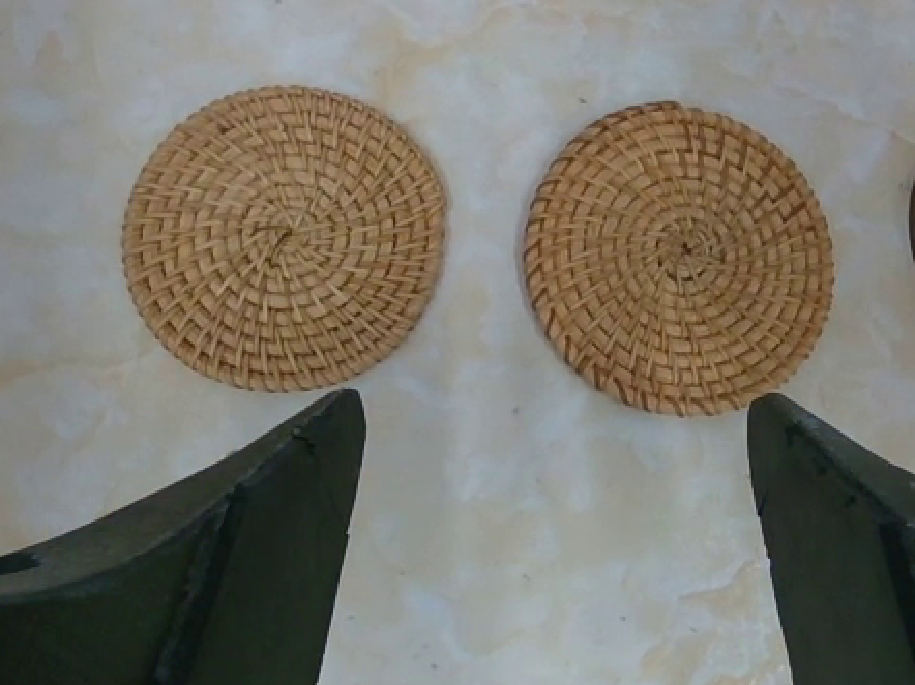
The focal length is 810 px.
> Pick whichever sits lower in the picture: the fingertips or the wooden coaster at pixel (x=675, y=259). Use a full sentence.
The fingertips are lower in the picture.
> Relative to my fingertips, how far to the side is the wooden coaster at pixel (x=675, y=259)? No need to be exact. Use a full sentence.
Lining my fingers up with the wooden coaster at pixel (x=675, y=259) takes a sideways move of 0.04 m to the right.
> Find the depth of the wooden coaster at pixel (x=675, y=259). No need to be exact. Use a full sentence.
Relative to the camera, the wooden coaster at pixel (x=675, y=259) sits at a depth of 0.27 m.
